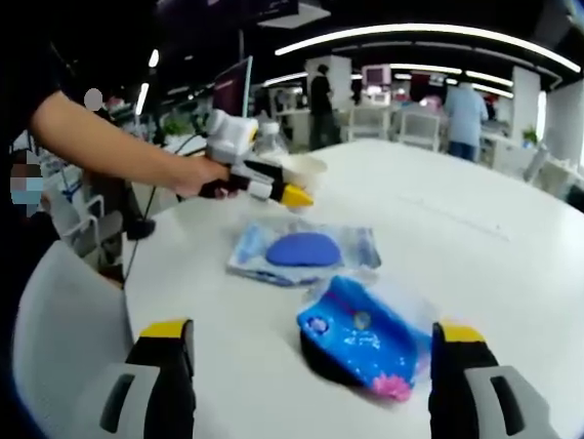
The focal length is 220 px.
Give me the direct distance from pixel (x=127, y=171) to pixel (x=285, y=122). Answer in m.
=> 4.541 metres
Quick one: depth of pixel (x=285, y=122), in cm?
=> 432.6 centimetres
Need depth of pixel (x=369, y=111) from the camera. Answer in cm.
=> 309.1 centimetres
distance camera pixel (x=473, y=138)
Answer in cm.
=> 159.3 centimetres
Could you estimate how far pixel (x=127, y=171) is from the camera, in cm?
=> 25.2 centimetres
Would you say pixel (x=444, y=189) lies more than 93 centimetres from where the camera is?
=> No
